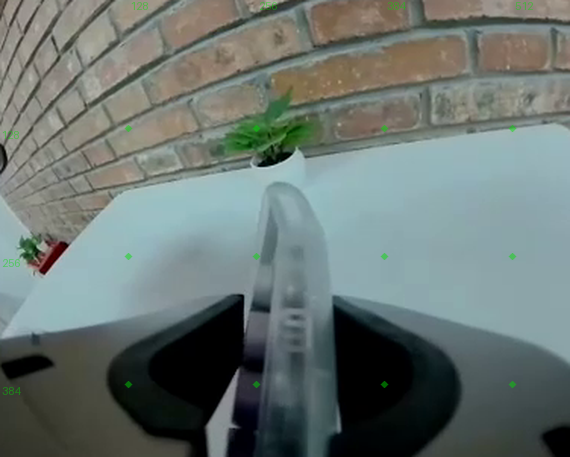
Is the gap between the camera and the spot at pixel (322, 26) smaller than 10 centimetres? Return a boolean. False
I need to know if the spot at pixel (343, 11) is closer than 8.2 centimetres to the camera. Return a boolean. False
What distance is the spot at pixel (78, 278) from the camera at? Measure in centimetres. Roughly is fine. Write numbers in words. Twenty-seven centimetres
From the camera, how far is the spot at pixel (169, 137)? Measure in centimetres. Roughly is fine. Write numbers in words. Thirty-two centimetres
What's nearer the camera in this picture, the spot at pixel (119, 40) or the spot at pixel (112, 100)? The spot at pixel (119, 40)
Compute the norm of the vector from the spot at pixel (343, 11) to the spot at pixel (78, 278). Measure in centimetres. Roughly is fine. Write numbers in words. Forty-eight centimetres
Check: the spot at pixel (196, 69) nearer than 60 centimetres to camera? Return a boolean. True
